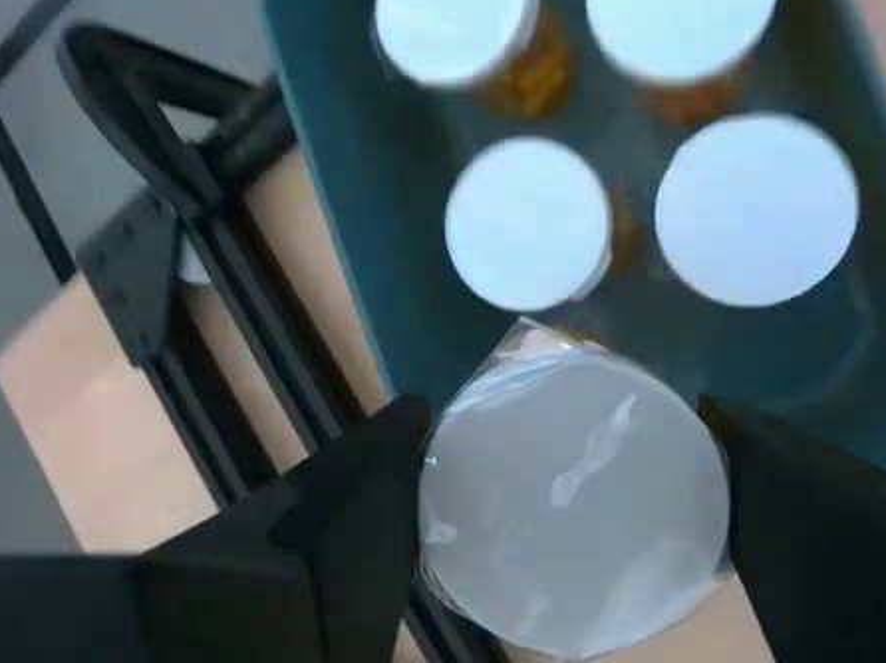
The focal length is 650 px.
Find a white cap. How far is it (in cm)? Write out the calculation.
Position in the image: (757, 189)
Edges: (656, 209), (857, 209)
Size in the image = 857 − 656 = 201 px
Actual size ≈ 4.4 cm
Depth = focal length × actual size ÷ size in the image = 650 × 4.4 ÷ 201 = 14.2 cm
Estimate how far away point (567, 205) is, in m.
0.161
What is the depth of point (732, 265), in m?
0.149
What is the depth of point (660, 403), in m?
0.088
